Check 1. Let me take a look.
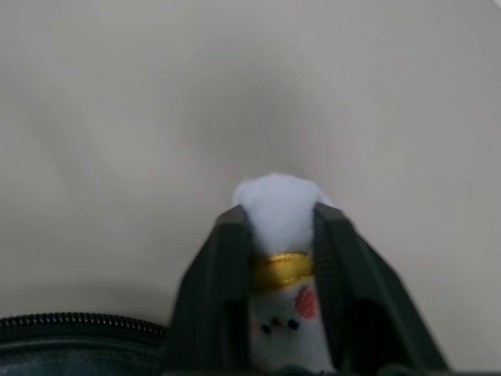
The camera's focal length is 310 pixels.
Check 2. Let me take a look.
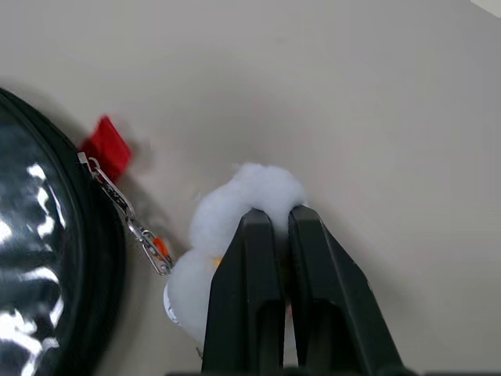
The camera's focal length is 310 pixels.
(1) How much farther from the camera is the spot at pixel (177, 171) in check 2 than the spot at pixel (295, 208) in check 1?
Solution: 4.2 cm.
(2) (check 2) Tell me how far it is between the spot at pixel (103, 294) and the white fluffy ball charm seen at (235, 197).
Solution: Around 5.9 cm.
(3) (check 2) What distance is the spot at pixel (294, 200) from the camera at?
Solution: Around 9.1 cm.
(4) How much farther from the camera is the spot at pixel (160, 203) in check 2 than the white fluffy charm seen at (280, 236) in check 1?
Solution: 3.8 cm.
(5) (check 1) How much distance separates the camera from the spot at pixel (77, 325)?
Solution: Around 11.1 cm.
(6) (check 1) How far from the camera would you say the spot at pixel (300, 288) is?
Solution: Around 8.5 cm.
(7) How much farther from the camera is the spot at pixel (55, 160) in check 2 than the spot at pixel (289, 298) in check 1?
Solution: 2.6 cm.
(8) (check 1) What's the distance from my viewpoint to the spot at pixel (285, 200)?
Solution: Around 8.9 cm.
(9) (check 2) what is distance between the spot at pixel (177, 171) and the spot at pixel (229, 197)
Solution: Around 4.2 cm.
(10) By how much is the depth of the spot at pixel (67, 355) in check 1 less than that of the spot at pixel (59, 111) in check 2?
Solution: 2.3 cm.
